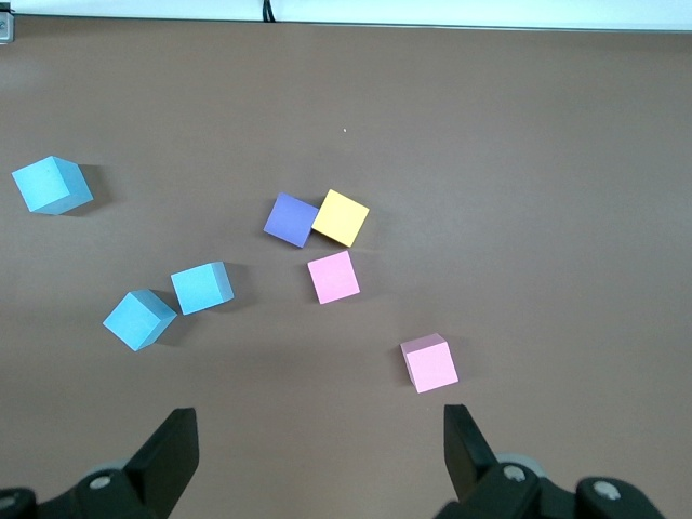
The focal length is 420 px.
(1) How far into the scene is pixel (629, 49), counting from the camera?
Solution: Estimated at 64 cm.
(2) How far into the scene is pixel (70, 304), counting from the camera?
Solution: Estimated at 64 cm.
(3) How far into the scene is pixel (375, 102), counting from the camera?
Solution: Estimated at 64 cm.
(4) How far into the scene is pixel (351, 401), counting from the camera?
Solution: Estimated at 65 cm.
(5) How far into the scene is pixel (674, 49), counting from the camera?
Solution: Estimated at 64 cm.
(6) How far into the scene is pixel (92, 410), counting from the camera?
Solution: Estimated at 65 cm.
